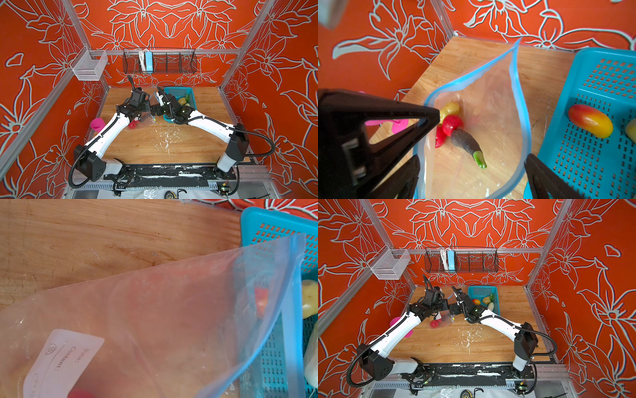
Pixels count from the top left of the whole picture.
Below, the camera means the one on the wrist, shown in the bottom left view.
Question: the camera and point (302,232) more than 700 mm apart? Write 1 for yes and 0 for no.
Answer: 0

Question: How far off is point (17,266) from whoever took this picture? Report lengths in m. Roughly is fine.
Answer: 0.37 m

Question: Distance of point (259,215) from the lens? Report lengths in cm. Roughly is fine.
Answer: 35 cm

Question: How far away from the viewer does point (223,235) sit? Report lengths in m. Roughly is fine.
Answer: 0.46 m

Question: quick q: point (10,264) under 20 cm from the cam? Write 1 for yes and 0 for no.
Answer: 0

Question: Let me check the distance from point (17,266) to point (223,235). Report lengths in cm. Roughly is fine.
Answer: 38 cm

